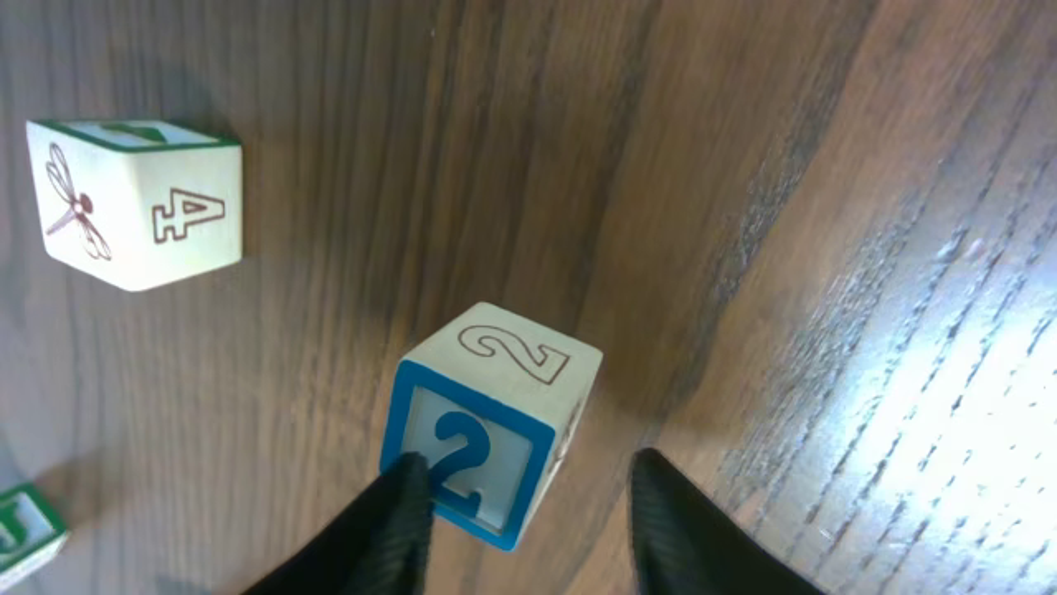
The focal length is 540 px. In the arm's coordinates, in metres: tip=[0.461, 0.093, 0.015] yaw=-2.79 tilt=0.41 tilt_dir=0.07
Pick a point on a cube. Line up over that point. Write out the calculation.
Cube: at (35, 531)
Going straight down, the gripper lands at: (522, 492)
Offset right in the image ≈ -0.231 m
Offset up in the image ≈ -0.104 m
Image right, in the arm's axes = (cos(yaw), sin(yaw)) = (cos(-2.79), sin(-2.79)) = (-0.939, -0.344)
Image up, in the arm's axes = (-sin(yaw), cos(yaw)) = (0.344, -0.939)
Move = offset right · image right + offset up · image up = -0.231 · (-0.939, -0.344) + (-0.104) · (0.344, -0.939) = (0.181, 0.177) m
Target = tip + move = (0.461, 0.093) + (0.181, 0.177) = (0.642, 0.270) m
Distance to move = √(0.181² + 0.177²) = 0.253 m
Already lined up (within 0.02 m)? 0.253 ≥ 0.02, so no
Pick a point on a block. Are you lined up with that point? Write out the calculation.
Block: at (492, 382)
Going straight down, the gripper lands at: (522, 492)
Offset right in the image ≈ -0.005 m
Offset up in the image ≈ 0.021 m
Image right, in the arm's axes = (cos(yaw), sin(yaw)) = (cos(-2.79), sin(-2.79)) = (-0.939, -0.344)
Image up, in the arm's axes = (-sin(yaw), cos(yaw)) = (0.344, -0.939)
Move = offset right · image right + offset up · image up = -0.005 · (-0.939, -0.344) + 0.021 · (0.344, -0.939) = (0.012, -0.018) m
Target = tip + move = (0.461, 0.093) + (0.012, -0.018) = (0.473, 0.075) m
Distance to move = √(0.012² + (-0.018)²) = 0.022 m
Lined up (within 0.02 m)? 0.022 ≥ 0.02, so no
